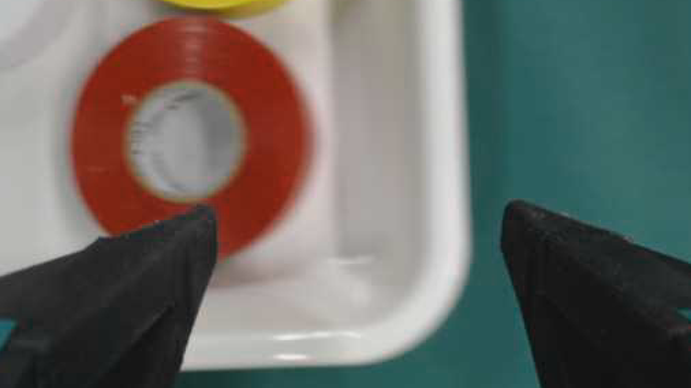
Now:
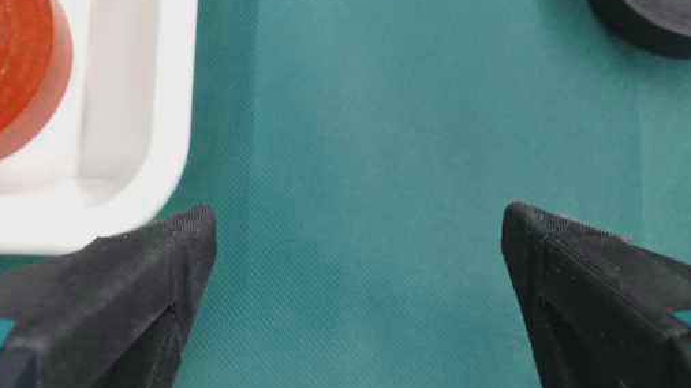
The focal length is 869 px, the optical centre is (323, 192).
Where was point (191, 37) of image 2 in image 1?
[460, 135]
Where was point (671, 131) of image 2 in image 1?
out of view
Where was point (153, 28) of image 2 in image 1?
[419, 126]
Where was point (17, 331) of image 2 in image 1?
on the gripper
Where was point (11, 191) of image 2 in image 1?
[280, 273]
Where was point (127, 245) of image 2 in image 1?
on the gripper
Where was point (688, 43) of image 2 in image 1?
out of view
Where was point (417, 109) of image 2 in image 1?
[684, 156]
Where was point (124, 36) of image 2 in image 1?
[369, 104]
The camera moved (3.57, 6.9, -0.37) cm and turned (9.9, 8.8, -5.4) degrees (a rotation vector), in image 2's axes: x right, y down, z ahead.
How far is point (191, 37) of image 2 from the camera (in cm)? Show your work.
Match in image 1: (460, 135)
Lens distortion: small
Corrected for the turn = (460, 135) rotated by (-9.9, -8.8, 5.4) degrees = (323, 292)
Parallax in y = 292 - 37 = 255 px
Pixels from centre = 292 - 192 = 100 px
Depth = (focal length * move down - pixels from centre * move ahead) / parallax = (869 * 6.9 - 100 * (-0.37)) / 255 = (5996.1 - (-37)) / 255 = 6033.1 / 255 = 23.7 cm
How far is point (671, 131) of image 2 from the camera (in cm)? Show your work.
Match in image 1: out of view, so can't triangulate
Depth by eye: about 27.1 cm
